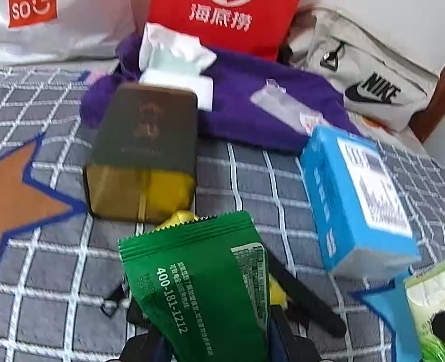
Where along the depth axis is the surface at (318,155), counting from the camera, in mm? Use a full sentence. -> The camera is separated from the surface at (318,155) by 297 millimetres.
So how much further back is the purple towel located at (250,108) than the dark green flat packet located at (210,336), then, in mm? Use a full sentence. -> The depth gap between the dark green flat packet located at (210,336) and the farther purple towel located at (250,108) is 297 millimetres.
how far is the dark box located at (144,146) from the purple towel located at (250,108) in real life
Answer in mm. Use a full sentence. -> The vector from the purple towel located at (250,108) to the dark box located at (144,146) has a length of 225 millimetres.
